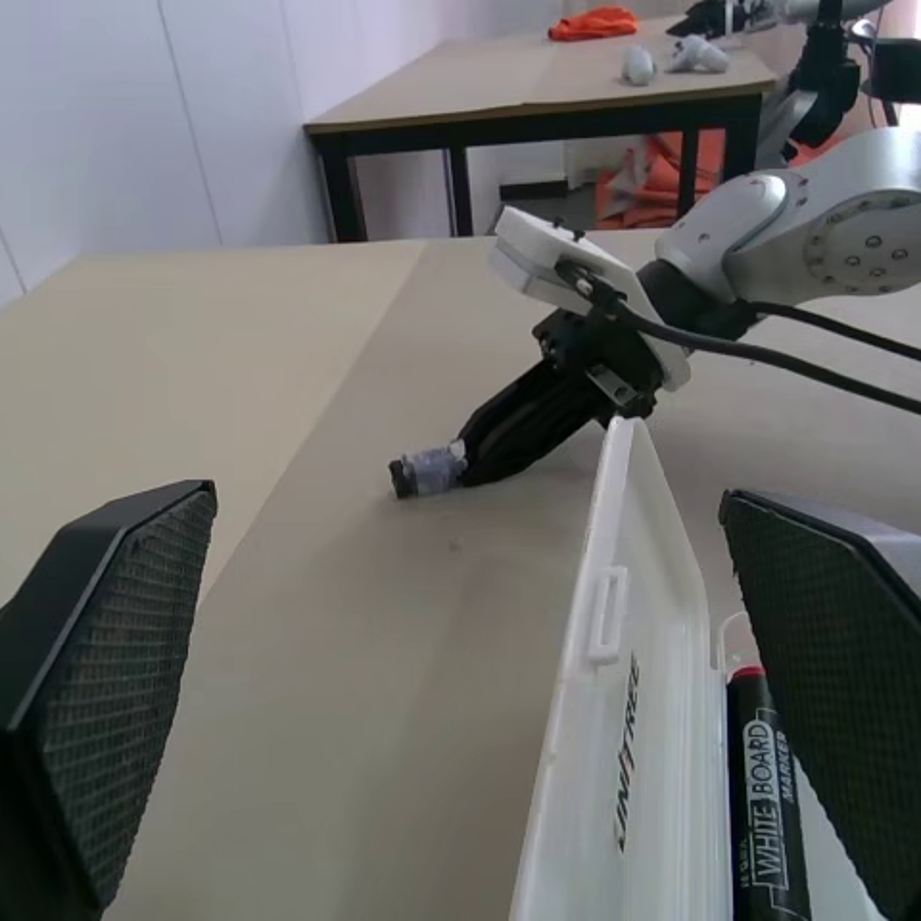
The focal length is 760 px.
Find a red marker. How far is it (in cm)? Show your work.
Position in the image: (758, 766)
Edges: (730, 795), (797, 792)
Span in pixels = sqrt((797 - 730)^2 + (795 - 792)^2) = 67 px
Actual span ≈ 1.8 cm
Depth = focal length * actual span / span in pixels = 760 * 1.8 / 67 = 20.4 cm
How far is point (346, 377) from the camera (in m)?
0.49
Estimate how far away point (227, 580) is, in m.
0.34
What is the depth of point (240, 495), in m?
0.39
